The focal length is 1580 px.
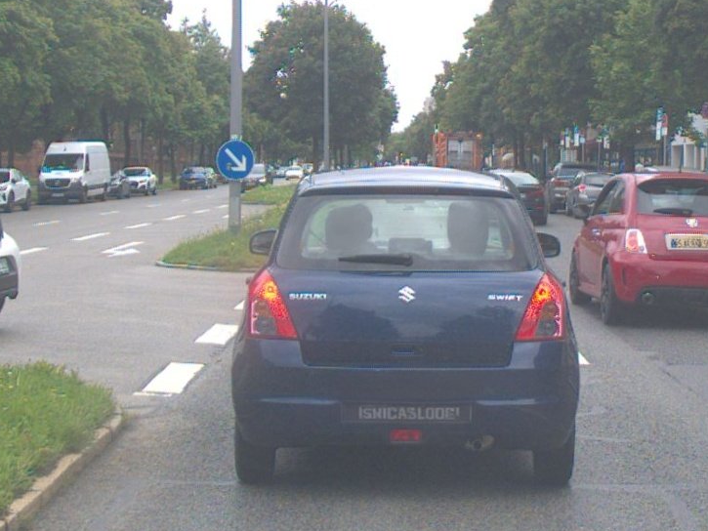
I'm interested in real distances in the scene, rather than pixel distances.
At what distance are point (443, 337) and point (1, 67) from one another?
49768 mm

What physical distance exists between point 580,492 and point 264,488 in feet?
4.72

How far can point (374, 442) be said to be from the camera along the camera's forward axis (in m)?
7.15

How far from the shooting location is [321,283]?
7.27 m

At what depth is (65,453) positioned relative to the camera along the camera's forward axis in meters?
7.75

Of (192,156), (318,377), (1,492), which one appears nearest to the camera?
(1,492)

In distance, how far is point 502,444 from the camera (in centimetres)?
730

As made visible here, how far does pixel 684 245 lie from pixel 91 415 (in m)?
7.69

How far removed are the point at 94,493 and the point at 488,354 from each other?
1941 mm

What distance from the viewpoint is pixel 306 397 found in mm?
7179

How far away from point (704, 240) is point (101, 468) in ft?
26.4

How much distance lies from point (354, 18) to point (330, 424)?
69227mm

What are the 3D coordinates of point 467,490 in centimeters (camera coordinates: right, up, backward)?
(52, -97, -722)

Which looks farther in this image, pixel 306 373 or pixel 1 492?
pixel 306 373

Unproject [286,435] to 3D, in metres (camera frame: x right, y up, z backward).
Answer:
(-0.30, -0.73, -7.17)

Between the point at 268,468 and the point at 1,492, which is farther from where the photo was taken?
the point at 268,468

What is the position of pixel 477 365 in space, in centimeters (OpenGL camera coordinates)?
(56, -43, -715)

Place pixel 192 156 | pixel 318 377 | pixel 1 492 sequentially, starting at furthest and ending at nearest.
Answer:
pixel 192 156 > pixel 318 377 > pixel 1 492

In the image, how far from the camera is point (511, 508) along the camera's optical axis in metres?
6.97

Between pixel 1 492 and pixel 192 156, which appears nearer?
pixel 1 492

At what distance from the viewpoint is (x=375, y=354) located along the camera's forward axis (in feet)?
23.4

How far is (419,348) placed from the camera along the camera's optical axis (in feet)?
23.4

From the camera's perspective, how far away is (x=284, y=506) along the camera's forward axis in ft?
23.2
